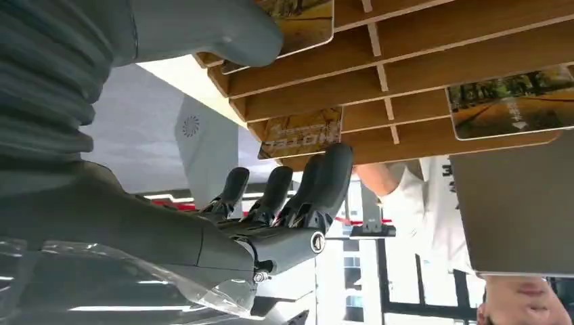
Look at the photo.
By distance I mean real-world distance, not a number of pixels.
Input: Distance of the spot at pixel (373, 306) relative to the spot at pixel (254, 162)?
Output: 295.7 cm
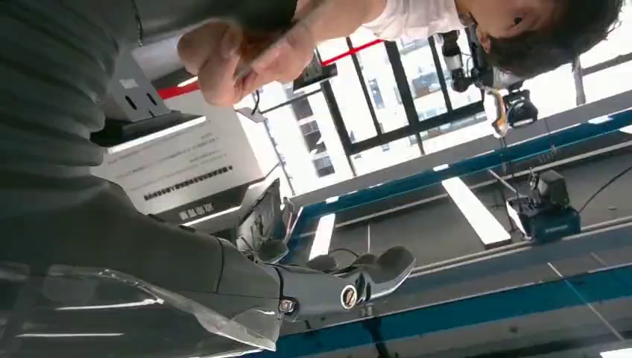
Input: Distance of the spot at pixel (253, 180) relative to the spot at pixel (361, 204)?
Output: 180.0 cm
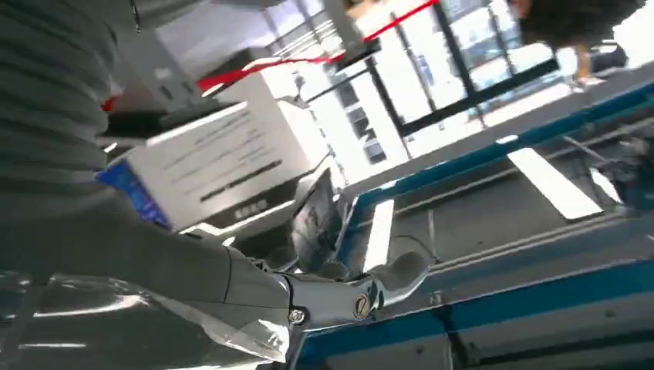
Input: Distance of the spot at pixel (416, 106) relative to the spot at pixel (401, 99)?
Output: 25.0 cm
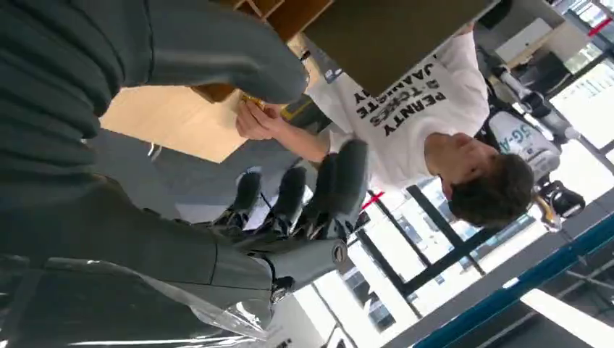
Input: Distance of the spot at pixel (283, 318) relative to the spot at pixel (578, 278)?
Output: 362.5 cm
